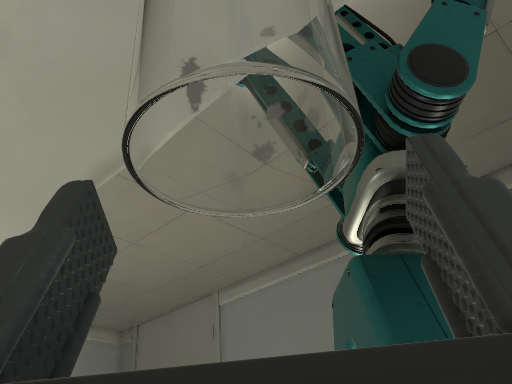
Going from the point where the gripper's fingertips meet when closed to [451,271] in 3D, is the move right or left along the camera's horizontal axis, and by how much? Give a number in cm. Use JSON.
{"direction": "right", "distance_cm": 4.6}

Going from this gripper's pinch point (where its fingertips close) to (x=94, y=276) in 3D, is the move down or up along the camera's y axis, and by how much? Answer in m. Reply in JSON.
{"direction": "down", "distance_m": 0.023}

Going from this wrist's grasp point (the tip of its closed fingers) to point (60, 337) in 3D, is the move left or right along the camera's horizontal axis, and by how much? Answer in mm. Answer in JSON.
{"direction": "left", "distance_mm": 46}

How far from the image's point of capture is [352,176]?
643 millimetres

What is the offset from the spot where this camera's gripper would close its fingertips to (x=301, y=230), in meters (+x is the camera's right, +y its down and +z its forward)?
(0.228, 0.190, 2.276)

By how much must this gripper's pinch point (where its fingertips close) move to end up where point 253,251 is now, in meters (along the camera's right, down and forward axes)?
(-0.012, 0.316, 2.444)

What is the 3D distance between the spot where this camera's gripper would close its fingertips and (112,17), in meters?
0.170

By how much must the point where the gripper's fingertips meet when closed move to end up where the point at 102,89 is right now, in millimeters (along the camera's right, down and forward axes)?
(-98, -68, 160)

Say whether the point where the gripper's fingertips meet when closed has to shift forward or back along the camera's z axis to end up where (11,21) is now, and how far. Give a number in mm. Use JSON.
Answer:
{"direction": "forward", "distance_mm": 113}

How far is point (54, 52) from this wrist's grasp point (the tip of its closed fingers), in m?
0.196

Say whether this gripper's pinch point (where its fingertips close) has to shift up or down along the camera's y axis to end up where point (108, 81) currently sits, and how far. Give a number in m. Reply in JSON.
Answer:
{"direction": "up", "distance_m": 0.072}

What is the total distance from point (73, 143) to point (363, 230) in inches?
16.09

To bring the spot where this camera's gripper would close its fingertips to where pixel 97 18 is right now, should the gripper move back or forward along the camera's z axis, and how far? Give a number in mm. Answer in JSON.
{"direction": "forward", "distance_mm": 115}

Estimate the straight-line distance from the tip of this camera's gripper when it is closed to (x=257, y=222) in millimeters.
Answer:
2182

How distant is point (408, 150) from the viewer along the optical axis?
0.140 m

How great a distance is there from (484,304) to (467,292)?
0.058ft

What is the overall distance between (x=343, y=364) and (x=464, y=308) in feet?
0.180

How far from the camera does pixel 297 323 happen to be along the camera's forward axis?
252.3 centimetres

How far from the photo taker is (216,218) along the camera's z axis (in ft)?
7.475

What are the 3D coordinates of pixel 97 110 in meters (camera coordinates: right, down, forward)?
(-0.107, -0.055, 0.330)
